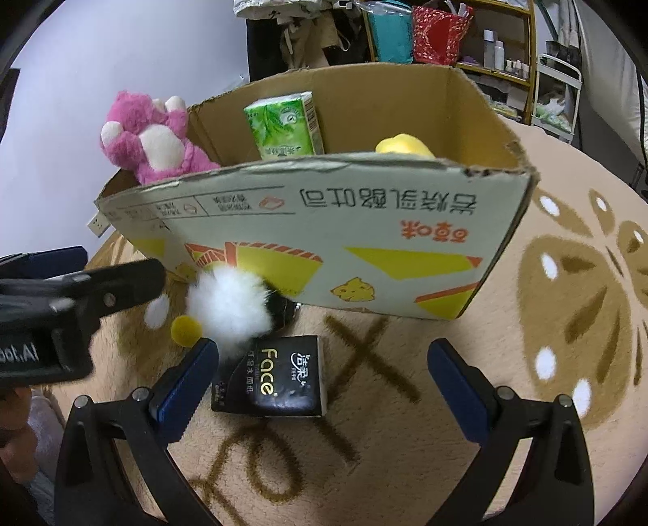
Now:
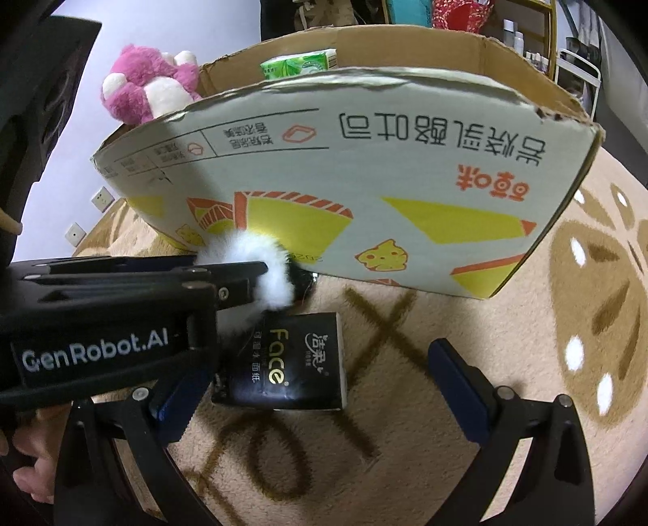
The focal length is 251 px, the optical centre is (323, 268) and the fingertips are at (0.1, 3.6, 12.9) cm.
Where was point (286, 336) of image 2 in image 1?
[275, 354]
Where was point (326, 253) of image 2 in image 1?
[305, 288]
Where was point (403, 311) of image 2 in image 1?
[377, 334]
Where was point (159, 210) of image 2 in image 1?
[160, 250]
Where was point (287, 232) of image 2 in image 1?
[271, 273]
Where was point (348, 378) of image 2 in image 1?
[329, 392]
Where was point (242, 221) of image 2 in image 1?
[233, 263]
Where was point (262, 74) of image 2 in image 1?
[246, 118]
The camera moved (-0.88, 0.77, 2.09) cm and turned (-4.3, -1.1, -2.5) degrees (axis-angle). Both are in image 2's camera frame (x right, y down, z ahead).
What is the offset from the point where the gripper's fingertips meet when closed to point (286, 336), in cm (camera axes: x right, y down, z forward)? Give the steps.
Same point in image 1: (275, 354)
Lens distortion: small
Without the rotation = (275, 354) rotated by (4.3, 1.1, 2.5) degrees = (278, 331)
Shift in x = 278 − 286 = -8 px, too small to triangulate
Depth ≈ 11.1 cm
Right of the camera = (x − centre x) × depth / focal length = (286 − 323) × 11.1 / 251 = -1.6 cm
Down from the camera = (y − centre y) × depth / focal length = (336 − 268) × 11.1 / 251 = 3.0 cm
Offset = (right, down, depth) − fingertips = (-1.6, 3.0, 11.1) − (0.1, 3.6, 12.9) = (-1.7, -0.6, -1.8) cm
Would the fingertips close on that exact spot? yes
